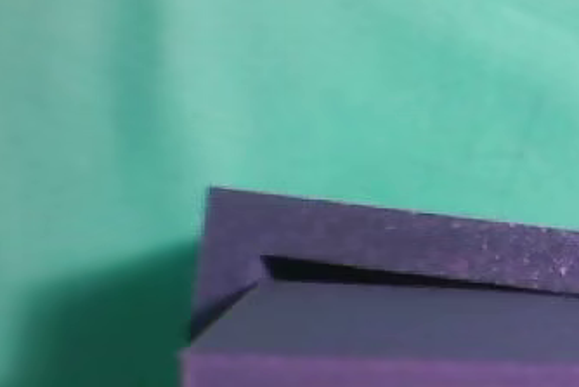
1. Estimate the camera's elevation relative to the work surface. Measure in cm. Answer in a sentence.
It's 23.6 cm up.
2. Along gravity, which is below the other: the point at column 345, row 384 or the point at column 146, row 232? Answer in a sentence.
It's the point at column 146, row 232.
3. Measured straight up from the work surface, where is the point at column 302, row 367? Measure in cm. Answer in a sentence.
Its height is 14.0 cm.
